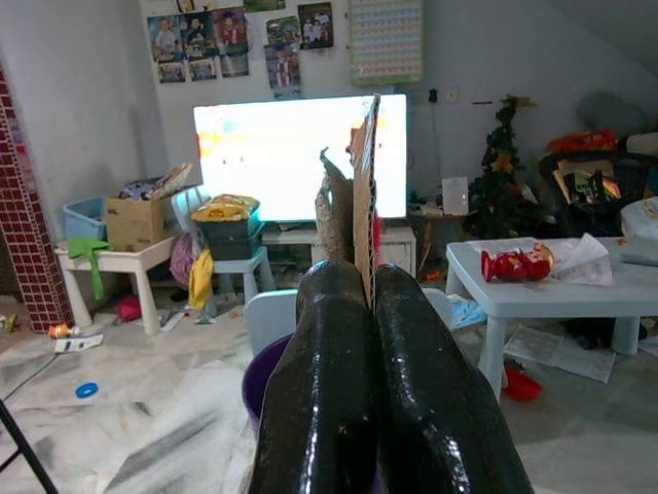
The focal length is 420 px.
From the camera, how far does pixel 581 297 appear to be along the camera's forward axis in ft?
3.41

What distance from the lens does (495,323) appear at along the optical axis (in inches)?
42.06

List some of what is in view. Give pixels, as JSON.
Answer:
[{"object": "wrapper", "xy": [362, 180]}]

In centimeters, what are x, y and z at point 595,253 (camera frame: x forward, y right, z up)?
(121.5, 77.5, -3.0)

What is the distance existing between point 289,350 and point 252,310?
70.8 cm

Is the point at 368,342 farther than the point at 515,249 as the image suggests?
No

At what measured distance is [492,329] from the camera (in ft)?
3.53

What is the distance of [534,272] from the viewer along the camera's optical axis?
1.12 meters

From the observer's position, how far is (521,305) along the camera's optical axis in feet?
3.40

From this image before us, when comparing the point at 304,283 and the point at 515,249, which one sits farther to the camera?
the point at 515,249

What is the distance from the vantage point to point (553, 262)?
1.22m

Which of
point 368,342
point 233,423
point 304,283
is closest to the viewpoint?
point 368,342

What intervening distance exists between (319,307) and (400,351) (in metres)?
0.02

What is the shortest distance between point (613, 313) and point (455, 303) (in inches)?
17.40

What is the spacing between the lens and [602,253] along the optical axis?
46.49 inches

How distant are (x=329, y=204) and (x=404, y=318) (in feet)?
0.22

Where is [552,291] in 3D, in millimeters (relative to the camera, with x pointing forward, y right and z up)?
(1079, 575, -126)

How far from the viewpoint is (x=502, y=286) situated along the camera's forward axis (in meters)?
1.12
